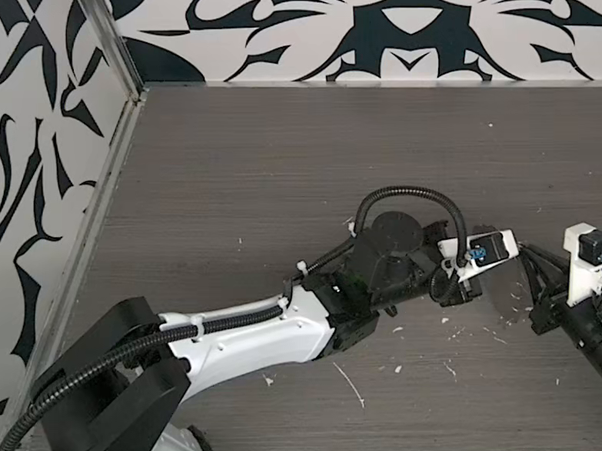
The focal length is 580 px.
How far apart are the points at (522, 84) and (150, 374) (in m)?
1.036
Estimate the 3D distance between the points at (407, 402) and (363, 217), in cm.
38.4
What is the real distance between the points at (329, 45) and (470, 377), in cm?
69.8
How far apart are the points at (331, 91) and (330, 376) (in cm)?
61.7
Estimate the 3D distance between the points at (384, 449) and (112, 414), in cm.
47.1
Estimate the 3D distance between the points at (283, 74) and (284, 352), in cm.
79.5
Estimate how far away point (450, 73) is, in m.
1.277
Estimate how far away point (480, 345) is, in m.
0.894
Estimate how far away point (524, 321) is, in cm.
91.9
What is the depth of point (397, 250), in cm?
60.0
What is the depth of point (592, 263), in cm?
65.0
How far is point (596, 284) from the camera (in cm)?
66.7
